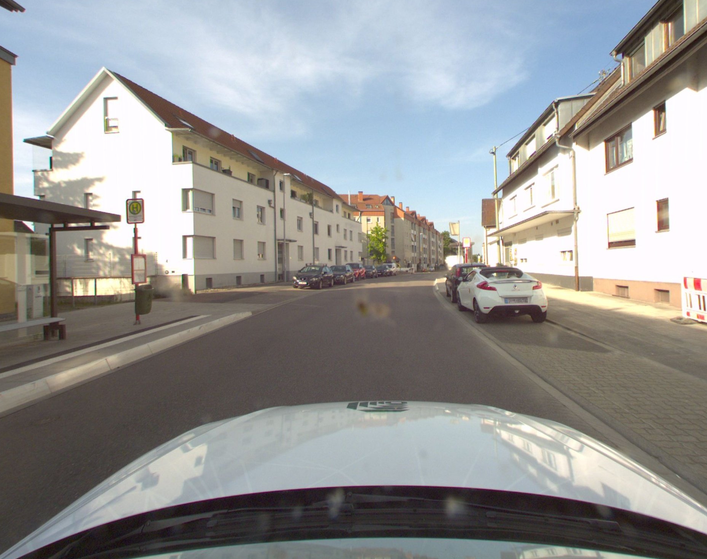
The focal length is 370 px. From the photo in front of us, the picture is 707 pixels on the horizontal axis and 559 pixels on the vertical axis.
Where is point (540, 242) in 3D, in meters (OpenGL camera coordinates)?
(10.14, 1.98, -19.32)

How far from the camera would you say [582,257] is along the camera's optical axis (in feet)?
47.6

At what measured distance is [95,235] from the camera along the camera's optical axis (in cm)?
2295

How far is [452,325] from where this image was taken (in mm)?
8867

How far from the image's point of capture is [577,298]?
1243 cm

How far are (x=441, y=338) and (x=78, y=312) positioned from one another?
37.5ft

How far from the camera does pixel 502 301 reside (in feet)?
28.3

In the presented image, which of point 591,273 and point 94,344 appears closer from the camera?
point 94,344

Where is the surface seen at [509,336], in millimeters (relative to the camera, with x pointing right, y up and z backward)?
(3130, -1124, -7253)

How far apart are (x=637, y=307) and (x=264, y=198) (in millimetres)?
25540

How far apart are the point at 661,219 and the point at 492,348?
8299 millimetres

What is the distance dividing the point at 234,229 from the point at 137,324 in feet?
55.9

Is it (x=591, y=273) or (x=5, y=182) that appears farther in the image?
(x=591, y=273)

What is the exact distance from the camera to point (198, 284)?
73.7 ft

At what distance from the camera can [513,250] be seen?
76.4 feet

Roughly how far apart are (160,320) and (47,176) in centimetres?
2035

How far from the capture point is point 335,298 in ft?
53.6

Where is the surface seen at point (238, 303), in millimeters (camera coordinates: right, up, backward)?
(-4437, -902, -14701)

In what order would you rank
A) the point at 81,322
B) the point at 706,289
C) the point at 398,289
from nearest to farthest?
the point at 706,289 → the point at 81,322 → the point at 398,289

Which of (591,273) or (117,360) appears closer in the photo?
(117,360)

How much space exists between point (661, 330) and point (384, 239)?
70.1m

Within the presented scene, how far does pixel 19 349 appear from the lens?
6.91 m

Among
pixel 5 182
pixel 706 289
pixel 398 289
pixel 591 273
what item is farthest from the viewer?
pixel 398 289
